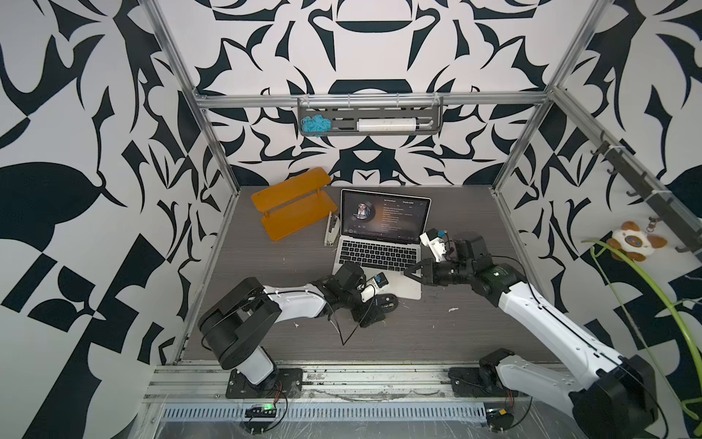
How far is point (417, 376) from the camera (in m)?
0.768
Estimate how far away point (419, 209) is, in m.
0.933
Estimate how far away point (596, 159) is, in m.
0.769
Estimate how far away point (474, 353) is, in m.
0.805
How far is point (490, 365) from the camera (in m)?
0.658
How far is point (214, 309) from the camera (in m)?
0.475
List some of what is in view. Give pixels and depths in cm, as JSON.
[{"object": "grey stapler", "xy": [333, 222], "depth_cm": 107.6}, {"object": "green hose", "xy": [602, 244], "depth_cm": 68.6}, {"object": "white paper roll", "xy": [402, 126], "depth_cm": 91.5}, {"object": "plush cat toy", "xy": [633, 240], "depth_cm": 61.2}, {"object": "teal cloth ball", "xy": [317, 125], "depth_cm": 92.2}]
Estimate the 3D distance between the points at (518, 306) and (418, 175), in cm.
78.8
